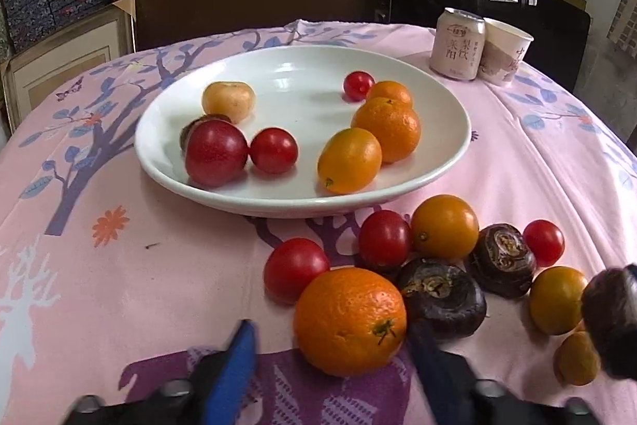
If the small orange near (x=349, y=319) were perfectly sharp in this shot, would any blur on the paper cup come from it being behind the focus or in front of the focus? -> behind the focus
Which side of the photo is the paper cup on, right or left? -> right
Sweeping a sheet leftward across the whole view, which ends up covered last: the small orange near (x=349, y=319) or the paper cup? -> the small orange
If they were matching objects, which would take up fewer pixels in this wrist-camera shot, the small orange near (x=349, y=319) or the paper cup? -> the paper cup
